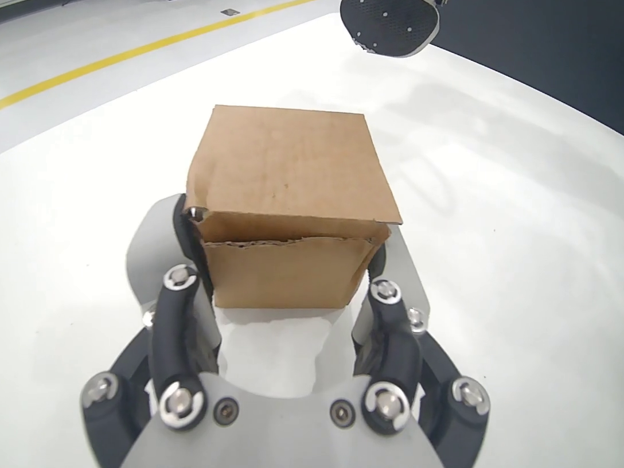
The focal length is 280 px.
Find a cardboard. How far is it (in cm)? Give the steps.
Location: (292, 192)
Edge pixels: (186, 206), (397, 208)
Size in pixels = sqrt((397 - 186)**2 + (208 - 206)**2) = 211 px
Physical size ~ 7.6 cm
Depth = focal length * physical size / size in pixels = 280 * 7.6 / 211 = 10.1 cm
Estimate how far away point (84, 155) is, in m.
0.23
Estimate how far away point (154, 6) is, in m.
2.14
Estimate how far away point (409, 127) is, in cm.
29.0
